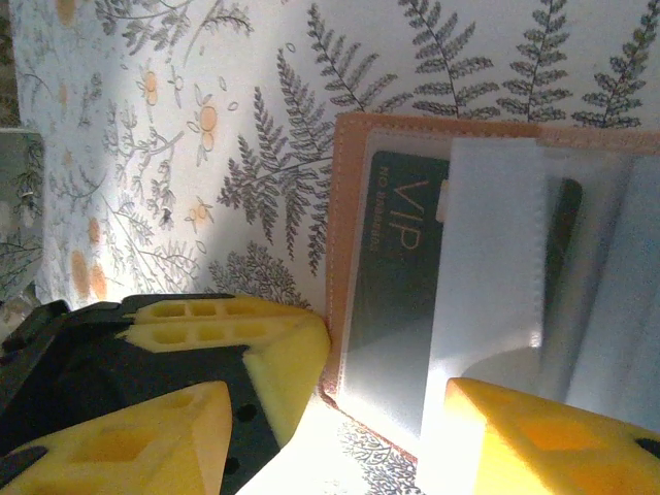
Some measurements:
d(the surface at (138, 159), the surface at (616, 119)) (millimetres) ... 228
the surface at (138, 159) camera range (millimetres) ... 231
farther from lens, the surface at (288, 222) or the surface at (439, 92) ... surface at (288, 222)
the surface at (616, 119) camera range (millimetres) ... 85
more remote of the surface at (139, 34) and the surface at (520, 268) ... surface at (139, 34)
